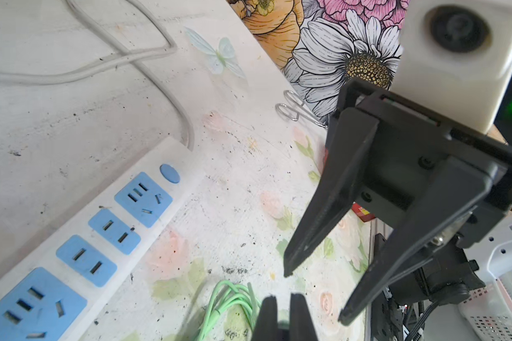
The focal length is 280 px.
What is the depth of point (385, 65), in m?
0.626
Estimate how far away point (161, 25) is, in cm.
39.7
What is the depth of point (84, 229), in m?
0.191
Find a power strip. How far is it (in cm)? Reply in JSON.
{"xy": [13, 335], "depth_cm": 14.6}
